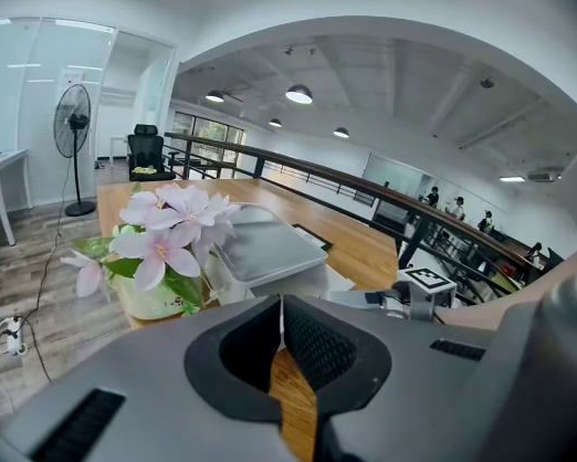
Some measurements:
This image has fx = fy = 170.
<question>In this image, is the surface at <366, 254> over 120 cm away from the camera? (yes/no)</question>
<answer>no</answer>
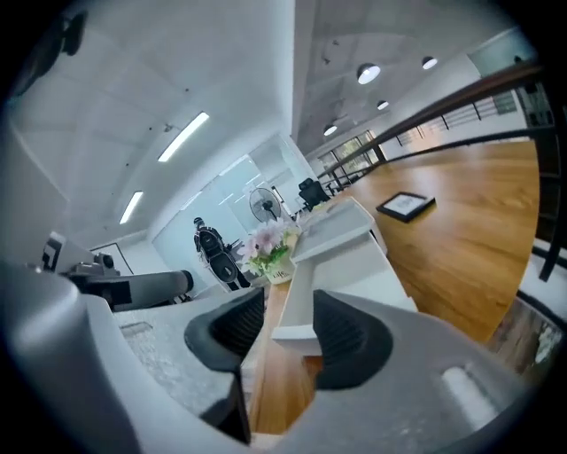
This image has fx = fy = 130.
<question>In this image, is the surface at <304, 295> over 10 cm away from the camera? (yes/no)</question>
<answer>yes</answer>
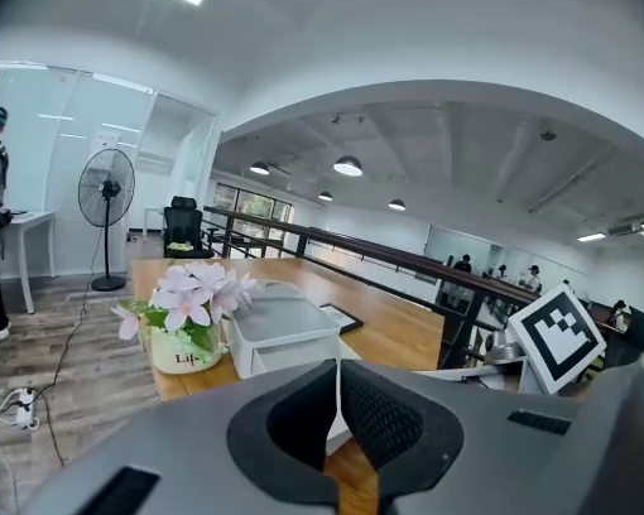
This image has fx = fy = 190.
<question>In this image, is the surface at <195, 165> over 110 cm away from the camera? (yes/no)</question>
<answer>yes</answer>
